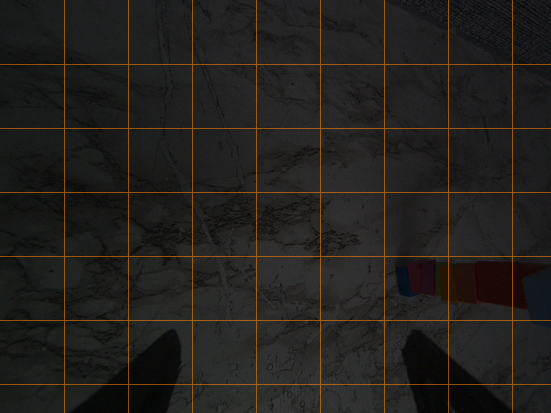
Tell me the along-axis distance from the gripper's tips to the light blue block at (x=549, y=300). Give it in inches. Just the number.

1.7

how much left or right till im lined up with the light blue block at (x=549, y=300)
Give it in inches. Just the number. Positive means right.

6.5

